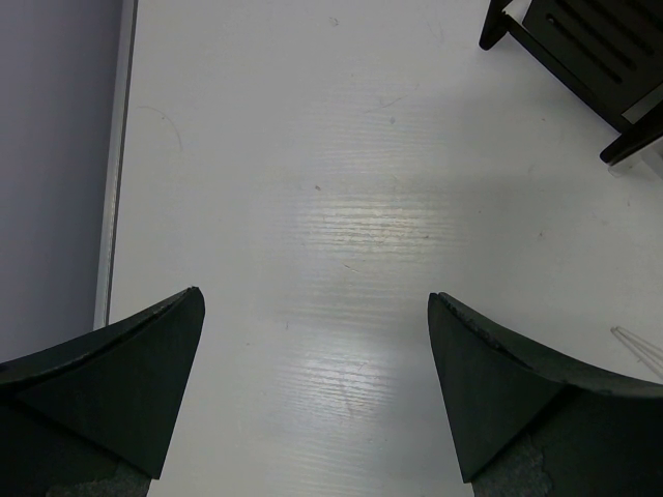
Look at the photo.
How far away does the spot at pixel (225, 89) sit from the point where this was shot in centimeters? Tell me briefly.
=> About 29.0 centimetres from the camera.
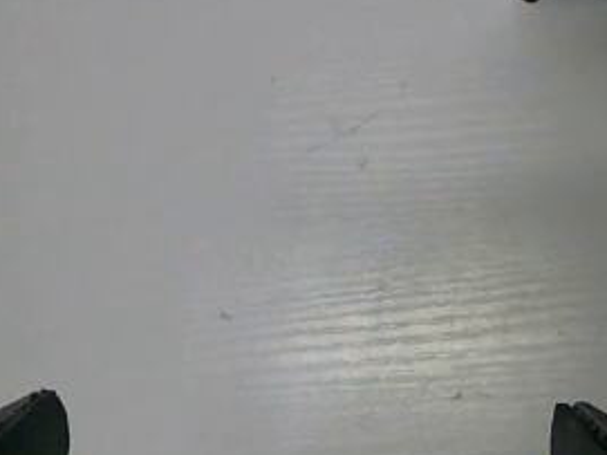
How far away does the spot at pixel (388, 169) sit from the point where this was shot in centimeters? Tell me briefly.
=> About 28.0 centimetres from the camera.
